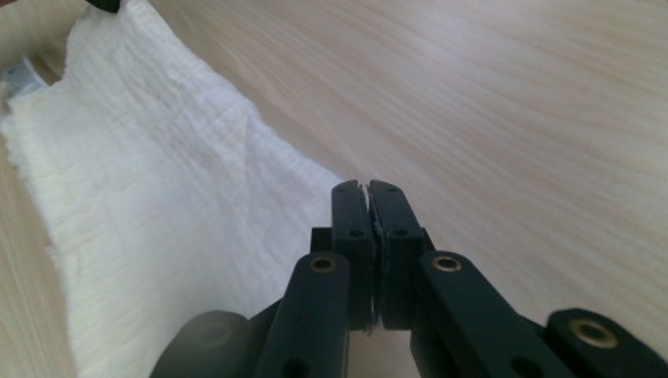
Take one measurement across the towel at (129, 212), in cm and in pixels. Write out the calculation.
Actual size: about 14.2 cm
Edges: (61, 286), (239, 94)
Size in pixels = sqrt((239 - 61)^2 + (286 - 94)^2) = 262 px
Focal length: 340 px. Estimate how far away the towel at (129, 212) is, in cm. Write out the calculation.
Distance = focal length * actual size / size in pixels = 340 * 14.2 / 262 = 18.4 cm
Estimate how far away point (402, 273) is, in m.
0.077
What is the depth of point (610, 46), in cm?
20.5
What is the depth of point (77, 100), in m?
0.248
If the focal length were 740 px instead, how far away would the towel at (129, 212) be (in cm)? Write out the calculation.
Distance = focal length * actual size / size in pixels = 740 * 14.2 / 262 = 40.1 cm
